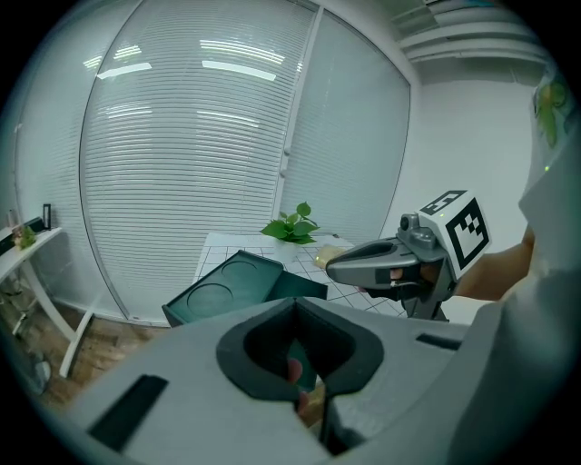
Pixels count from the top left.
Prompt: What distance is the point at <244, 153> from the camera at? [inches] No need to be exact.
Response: 22 in

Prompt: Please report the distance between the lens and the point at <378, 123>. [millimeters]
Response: 744 mm

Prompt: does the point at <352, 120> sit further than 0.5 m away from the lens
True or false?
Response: true

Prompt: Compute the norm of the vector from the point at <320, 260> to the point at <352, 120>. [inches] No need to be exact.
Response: 34 in

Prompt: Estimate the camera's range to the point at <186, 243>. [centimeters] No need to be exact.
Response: 60 cm

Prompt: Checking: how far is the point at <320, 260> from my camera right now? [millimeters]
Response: 508 mm

